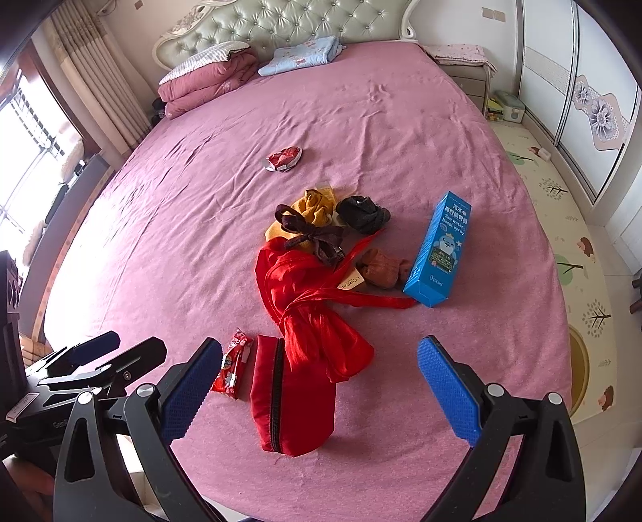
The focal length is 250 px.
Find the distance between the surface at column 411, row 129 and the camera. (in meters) The depth is 0.504 meters.
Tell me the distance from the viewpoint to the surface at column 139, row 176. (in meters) Somewhere near 0.893 meters.
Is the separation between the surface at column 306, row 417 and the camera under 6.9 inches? no
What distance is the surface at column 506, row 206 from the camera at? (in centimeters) The surface at column 506, row 206 sits about 35.3 centimeters away.
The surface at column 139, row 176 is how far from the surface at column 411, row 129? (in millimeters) approx 1171 millimeters
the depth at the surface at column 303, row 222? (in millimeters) 329 millimeters, roughly.
